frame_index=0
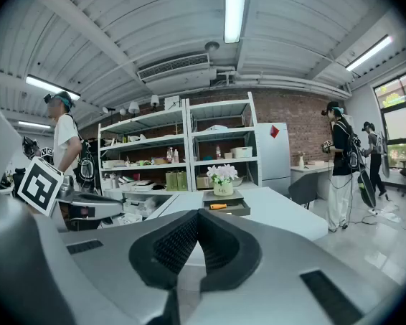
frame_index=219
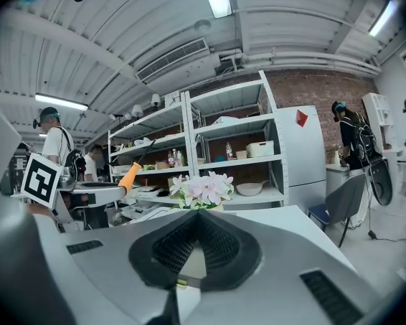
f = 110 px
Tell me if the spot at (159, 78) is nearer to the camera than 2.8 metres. yes
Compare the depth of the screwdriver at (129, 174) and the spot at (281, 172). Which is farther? spot at (281, 172)
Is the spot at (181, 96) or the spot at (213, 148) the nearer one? spot at (181, 96)
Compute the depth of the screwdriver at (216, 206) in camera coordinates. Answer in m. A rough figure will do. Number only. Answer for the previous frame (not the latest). 0.6
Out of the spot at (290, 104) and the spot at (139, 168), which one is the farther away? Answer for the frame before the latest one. spot at (290, 104)
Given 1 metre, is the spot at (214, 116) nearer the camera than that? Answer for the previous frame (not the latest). no
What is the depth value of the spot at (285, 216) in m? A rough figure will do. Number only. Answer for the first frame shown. 0.4
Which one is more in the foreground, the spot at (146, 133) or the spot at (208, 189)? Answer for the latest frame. spot at (208, 189)
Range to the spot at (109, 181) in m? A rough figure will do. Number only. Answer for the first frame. 1.7
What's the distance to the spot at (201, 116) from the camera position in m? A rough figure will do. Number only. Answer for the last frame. 1.8
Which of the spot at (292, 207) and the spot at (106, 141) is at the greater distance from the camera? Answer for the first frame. spot at (106, 141)
